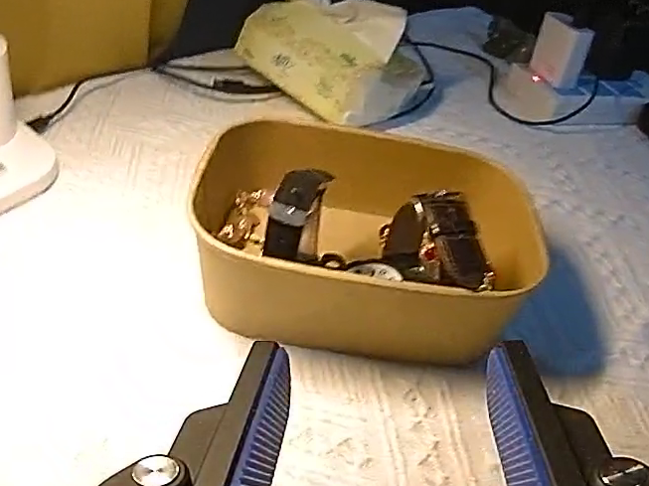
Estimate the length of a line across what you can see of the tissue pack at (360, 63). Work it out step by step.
Real size ≈ 15.3 cm
Opposite edges: (237, 38), (432, 79)
Apparent size = sqrt((432 - 237)^2 + (79 - 38)^2) = 199 px
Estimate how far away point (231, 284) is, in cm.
24.8
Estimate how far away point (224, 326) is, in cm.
27.2
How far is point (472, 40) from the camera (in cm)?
64.6
